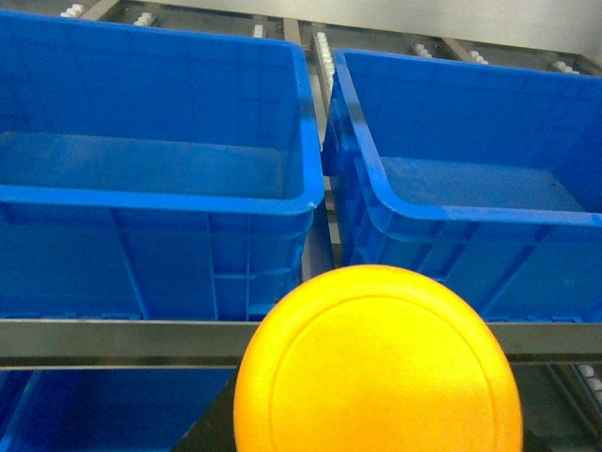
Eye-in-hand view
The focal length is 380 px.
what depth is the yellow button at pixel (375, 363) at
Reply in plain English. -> The distance from the camera to the yellow button at pixel (375, 363) is 3.0 inches.
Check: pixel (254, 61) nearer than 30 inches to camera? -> yep
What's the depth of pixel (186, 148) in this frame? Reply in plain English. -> The range from the camera to pixel (186, 148) is 21.5 inches.
